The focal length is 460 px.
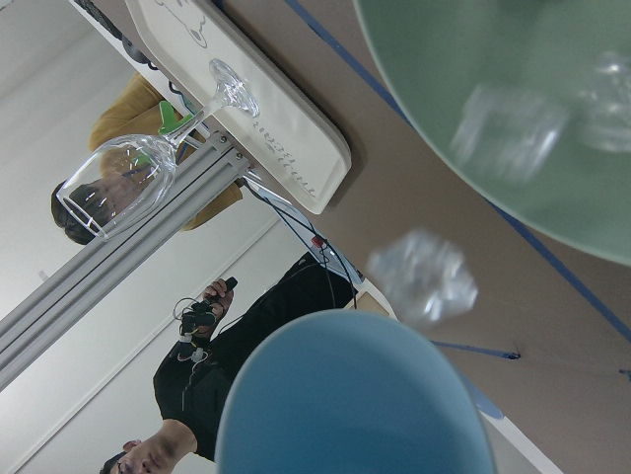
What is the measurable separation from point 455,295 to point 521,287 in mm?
113

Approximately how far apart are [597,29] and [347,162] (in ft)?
0.757

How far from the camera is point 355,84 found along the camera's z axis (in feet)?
0.959

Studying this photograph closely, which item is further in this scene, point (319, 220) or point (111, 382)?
point (111, 382)

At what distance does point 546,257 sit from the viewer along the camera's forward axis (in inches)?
10.80

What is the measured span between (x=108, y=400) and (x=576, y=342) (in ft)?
7.906

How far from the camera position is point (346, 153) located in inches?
14.13

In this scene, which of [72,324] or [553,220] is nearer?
[553,220]

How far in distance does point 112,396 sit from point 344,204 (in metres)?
2.230

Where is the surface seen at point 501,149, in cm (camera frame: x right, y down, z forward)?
(6.6, -3.2, 16.2)

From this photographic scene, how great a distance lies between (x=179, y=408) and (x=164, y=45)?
952 millimetres

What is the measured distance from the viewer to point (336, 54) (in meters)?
0.283

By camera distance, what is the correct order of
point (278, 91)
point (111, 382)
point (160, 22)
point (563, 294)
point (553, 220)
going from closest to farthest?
point (553, 220) → point (563, 294) → point (278, 91) → point (160, 22) → point (111, 382)

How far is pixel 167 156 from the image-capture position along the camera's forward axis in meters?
0.435

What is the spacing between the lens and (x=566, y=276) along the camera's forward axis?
274 mm

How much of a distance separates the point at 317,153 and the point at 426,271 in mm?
155

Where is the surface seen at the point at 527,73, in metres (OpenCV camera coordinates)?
(0.074, -0.058, 0.159)

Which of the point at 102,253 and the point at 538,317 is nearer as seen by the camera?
the point at 538,317

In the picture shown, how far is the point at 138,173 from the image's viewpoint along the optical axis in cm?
42.3

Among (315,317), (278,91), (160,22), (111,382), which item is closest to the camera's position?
(315,317)

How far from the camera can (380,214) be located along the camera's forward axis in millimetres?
430

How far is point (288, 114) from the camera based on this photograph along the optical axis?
41.1cm

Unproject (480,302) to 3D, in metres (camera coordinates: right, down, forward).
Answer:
(0.145, 0.055, 0.403)
